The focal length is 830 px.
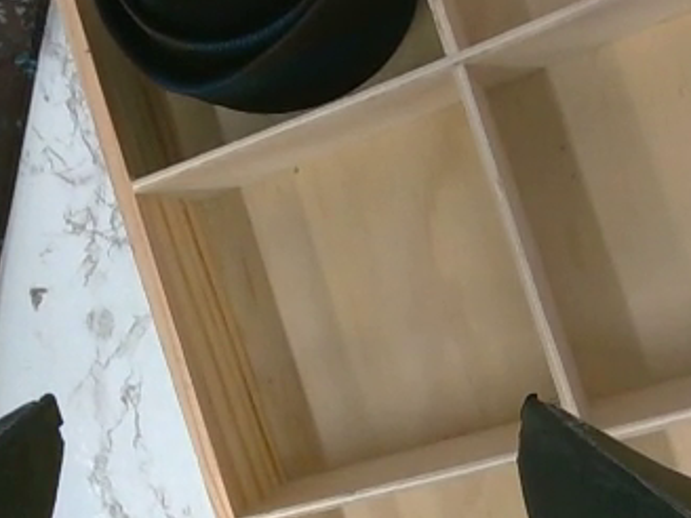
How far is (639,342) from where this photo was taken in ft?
0.85

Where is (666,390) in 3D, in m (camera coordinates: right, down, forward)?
(0.095, 0.039, 0.247)

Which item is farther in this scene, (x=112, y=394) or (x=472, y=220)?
(x=112, y=394)

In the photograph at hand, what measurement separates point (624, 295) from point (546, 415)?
0.445ft

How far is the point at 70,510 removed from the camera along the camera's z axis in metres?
0.33

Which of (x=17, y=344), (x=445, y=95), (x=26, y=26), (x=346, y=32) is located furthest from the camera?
(x=17, y=344)

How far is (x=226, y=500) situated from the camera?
9.90 inches

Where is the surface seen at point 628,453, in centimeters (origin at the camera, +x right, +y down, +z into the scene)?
(3.9, 2.7, 11.6)

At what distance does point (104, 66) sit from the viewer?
26.8 cm

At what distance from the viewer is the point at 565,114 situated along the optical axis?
10.41 inches

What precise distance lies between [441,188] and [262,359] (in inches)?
3.45

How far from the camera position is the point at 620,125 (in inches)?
10.24

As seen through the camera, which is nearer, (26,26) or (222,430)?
(222,430)

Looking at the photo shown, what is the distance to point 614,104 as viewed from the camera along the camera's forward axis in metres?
0.26

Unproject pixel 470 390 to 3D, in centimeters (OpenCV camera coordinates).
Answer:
(4.1, 4.4, 27.4)

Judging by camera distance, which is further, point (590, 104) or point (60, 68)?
point (60, 68)

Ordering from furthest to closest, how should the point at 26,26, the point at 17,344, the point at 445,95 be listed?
the point at 17,344
the point at 26,26
the point at 445,95

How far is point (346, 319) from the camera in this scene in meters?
0.29

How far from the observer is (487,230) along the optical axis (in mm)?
272

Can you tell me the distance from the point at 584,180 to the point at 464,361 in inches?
2.72

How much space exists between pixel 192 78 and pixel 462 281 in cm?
10.9

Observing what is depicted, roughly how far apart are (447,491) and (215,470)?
81 mm

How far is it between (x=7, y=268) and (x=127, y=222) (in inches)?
4.03
